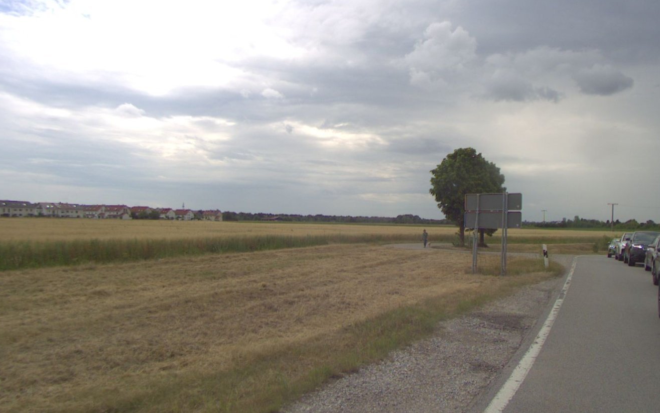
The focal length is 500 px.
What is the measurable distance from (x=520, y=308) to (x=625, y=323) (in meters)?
1.99

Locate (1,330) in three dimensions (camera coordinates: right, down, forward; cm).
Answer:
(-461, 167, 705)

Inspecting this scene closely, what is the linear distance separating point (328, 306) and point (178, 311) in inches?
111

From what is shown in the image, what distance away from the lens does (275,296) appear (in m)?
11.1

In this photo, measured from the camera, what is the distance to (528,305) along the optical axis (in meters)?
9.90

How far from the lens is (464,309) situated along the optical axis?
8.97 metres

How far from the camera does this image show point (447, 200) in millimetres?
41316

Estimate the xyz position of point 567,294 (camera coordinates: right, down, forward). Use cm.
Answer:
(553, 195, 1135)

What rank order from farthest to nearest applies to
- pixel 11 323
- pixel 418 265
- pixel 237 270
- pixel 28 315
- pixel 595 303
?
pixel 418 265 > pixel 237 270 > pixel 595 303 > pixel 28 315 > pixel 11 323

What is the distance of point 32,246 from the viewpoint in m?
17.0

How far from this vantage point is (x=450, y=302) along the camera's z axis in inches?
395

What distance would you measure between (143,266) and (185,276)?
10.3 feet

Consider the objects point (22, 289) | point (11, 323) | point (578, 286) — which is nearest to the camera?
point (11, 323)

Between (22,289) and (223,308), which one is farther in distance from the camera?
(22,289)

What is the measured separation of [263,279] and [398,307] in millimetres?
6308

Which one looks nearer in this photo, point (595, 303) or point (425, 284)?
point (595, 303)

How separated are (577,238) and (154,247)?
201ft

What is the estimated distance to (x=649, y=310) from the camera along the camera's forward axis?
29.8 feet

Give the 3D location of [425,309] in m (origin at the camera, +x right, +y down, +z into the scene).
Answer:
(1.74, 1.80, 8.90)

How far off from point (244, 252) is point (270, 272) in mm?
9521

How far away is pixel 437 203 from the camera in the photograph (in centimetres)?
4368

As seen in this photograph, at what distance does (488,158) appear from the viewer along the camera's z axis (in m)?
48.0

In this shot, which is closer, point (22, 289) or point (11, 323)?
point (11, 323)
